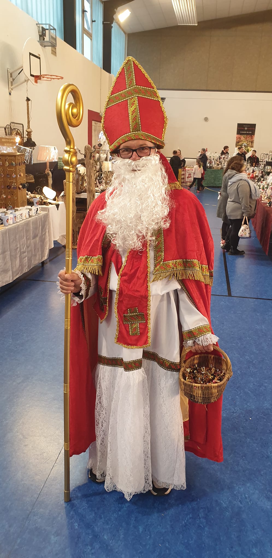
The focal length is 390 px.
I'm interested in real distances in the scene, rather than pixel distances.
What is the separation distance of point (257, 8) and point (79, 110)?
17.5 meters

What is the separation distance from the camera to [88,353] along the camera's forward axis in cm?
186

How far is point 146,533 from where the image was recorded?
1733mm

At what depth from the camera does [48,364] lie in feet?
9.98

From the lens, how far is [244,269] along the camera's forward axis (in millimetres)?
5676

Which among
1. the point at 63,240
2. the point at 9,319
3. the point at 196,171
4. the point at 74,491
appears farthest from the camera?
the point at 196,171

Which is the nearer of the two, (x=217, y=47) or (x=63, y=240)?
(x=63, y=240)

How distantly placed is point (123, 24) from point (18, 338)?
51.9 ft

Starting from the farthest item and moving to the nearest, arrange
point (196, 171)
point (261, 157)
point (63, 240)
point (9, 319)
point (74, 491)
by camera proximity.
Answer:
point (261, 157) > point (196, 171) > point (63, 240) > point (9, 319) > point (74, 491)

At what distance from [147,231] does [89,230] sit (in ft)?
0.95

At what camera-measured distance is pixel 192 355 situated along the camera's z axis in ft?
5.69

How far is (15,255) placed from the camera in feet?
14.3

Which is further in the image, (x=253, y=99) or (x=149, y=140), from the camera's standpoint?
(x=253, y=99)

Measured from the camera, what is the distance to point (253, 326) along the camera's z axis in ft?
12.6

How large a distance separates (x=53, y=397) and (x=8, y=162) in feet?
10.1

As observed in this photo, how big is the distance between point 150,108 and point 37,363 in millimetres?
2164

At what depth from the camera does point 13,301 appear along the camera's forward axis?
4.19 metres

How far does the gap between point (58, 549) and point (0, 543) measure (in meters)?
0.25

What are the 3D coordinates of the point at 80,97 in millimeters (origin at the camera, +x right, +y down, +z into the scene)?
(-210, -688, 1474)

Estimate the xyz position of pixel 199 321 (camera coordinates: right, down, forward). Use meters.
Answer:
(0.26, 0.18, 1.61)

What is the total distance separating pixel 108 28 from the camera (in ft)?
41.7

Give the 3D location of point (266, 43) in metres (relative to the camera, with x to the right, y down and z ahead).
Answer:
(5.37, -9.68, 15.93)

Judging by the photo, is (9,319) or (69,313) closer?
(69,313)
